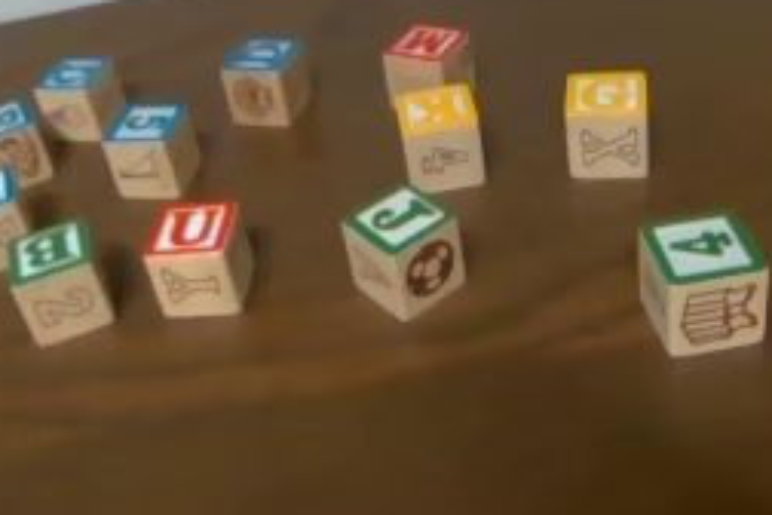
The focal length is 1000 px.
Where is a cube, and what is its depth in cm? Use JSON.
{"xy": [706, 271], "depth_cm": 29.6}
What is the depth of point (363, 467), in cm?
29.6
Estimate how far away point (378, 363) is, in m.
0.331
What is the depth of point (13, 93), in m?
0.549
